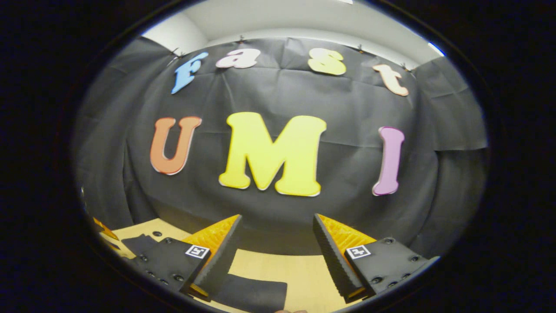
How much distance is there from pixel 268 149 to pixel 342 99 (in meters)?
0.47

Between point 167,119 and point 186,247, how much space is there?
2.875 ft

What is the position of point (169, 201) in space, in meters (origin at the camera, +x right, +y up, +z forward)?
(-0.597, -0.199, 0.631)

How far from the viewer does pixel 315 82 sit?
589mm

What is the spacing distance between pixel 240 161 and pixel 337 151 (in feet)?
1.40

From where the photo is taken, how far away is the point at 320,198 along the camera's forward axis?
23.21 inches

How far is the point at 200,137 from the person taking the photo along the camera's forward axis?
610mm

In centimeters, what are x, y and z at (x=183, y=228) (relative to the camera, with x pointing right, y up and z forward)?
(-55.6, -39.9, 66.9)

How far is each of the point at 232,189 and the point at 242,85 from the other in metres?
0.59

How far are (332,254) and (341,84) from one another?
32.84 inches

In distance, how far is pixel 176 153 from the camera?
0.61m

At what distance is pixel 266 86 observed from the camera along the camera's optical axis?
23.86 inches

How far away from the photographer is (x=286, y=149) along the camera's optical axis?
1.959 feet

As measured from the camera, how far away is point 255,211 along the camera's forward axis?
60.5cm

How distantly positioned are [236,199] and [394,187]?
78.5 cm

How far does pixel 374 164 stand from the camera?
1.819ft

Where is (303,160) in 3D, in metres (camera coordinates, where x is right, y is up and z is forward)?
(0.123, 0.046, 0.597)

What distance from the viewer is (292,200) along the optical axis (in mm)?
600
